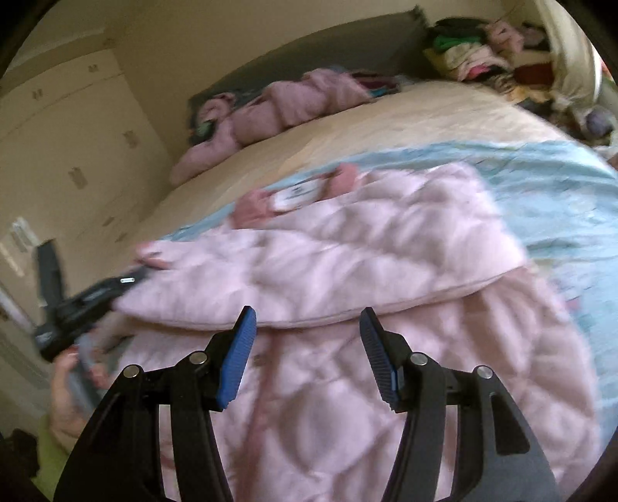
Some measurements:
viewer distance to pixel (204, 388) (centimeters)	6.4
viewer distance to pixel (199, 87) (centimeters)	171.7
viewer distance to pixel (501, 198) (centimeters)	25.4
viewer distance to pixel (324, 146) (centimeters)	68.2
